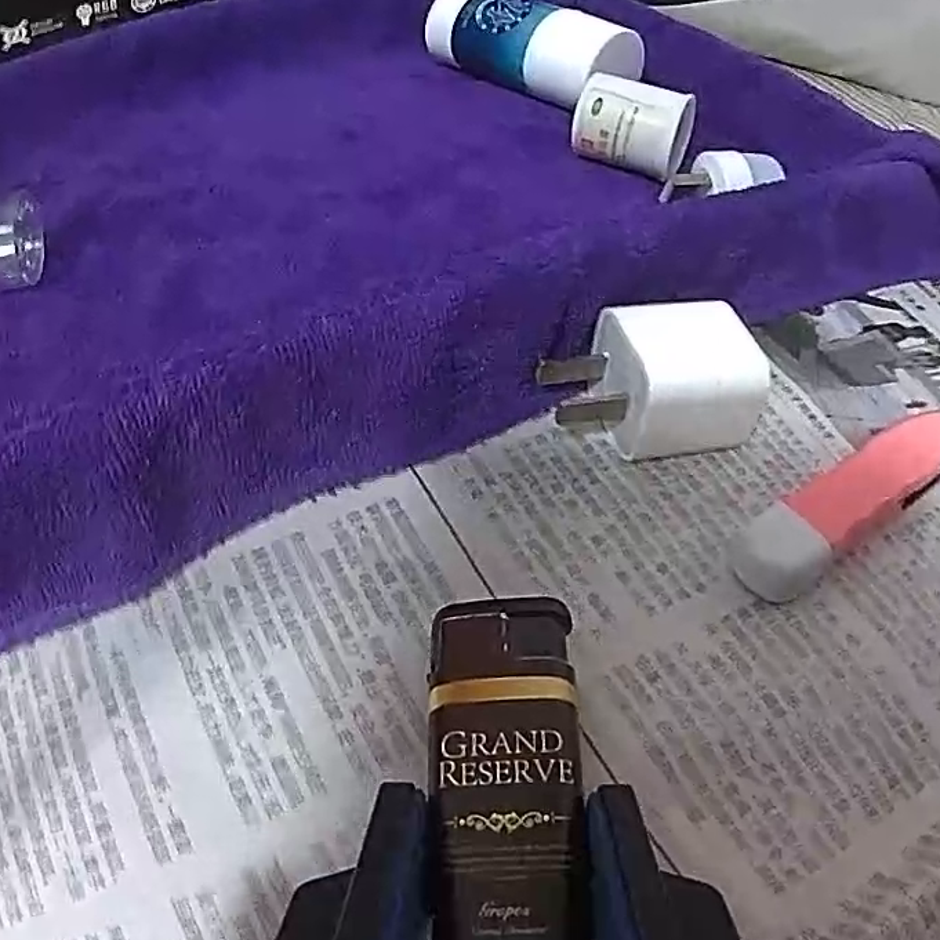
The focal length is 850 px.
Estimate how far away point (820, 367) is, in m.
0.202
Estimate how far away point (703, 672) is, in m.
0.149
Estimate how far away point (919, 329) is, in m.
0.218
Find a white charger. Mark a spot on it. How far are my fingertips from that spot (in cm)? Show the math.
Where the fingertips would meet: at (502, 816), depth ≈ 13.1 cm
White charger: at (672, 380), depth ≈ 15.9 cm
Ahead = object depth - fingertip depth = 15.9 - 13.1 = 2.8 cm
Right of the fingertips ≈ 3.3 cm
Down from the fingertips ≈ -7.6 cm
Total distance = sqrt(ahead^2 + right^2 + down^2) = sqrt(2.8^2 + 3.3^2 + (-7.6)^2) = 8.7 cm
